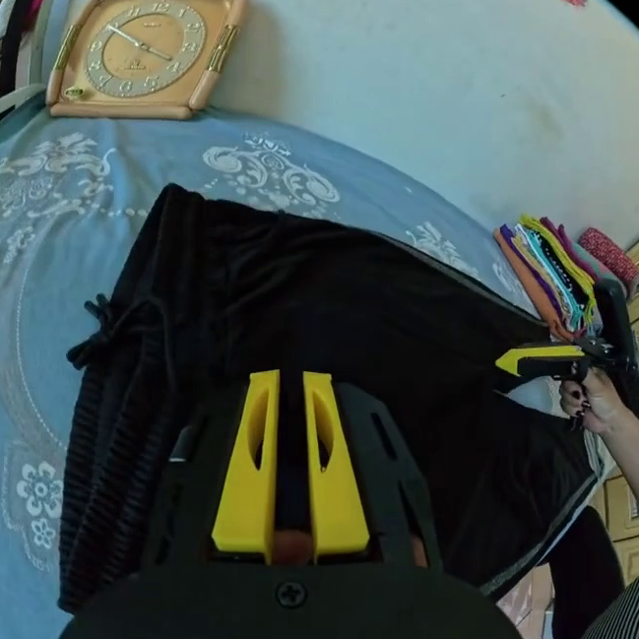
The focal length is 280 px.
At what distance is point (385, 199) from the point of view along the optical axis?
79.5cm

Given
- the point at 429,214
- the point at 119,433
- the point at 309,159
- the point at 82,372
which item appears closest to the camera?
the point at 119,433

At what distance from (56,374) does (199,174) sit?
45.1 cm

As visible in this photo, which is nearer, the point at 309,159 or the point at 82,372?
the point at 82,372

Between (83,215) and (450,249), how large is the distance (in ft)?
3.01

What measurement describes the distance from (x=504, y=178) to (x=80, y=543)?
5.605ft

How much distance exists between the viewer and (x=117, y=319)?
24.3cm

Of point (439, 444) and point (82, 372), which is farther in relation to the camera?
point (439, 444)

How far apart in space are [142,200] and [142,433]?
0.40 m

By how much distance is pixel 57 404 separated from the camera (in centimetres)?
18.2

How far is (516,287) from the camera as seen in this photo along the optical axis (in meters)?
1.05

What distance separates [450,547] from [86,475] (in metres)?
0.43

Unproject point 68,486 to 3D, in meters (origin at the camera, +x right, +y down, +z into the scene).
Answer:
(-0.215, 0.129, 0.141)

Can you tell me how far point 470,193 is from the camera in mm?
1186

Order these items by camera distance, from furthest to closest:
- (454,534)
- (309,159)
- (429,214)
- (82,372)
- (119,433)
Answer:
(429,214) → (309,159) → (454,534) → (82,372) → (119,433)

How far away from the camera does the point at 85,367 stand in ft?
0.70

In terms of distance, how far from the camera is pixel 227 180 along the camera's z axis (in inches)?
20.34

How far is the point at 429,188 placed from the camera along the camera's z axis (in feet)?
3.72

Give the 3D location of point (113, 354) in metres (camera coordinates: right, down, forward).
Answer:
(-0.200, 0.025, 0.222)

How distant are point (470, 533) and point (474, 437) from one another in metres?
0.15

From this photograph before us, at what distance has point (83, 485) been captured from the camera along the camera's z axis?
14.6 cm

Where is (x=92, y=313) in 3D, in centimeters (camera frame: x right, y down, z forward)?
(-25.6, -2.1, 25.2)

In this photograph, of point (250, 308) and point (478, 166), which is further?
point (478, 166)
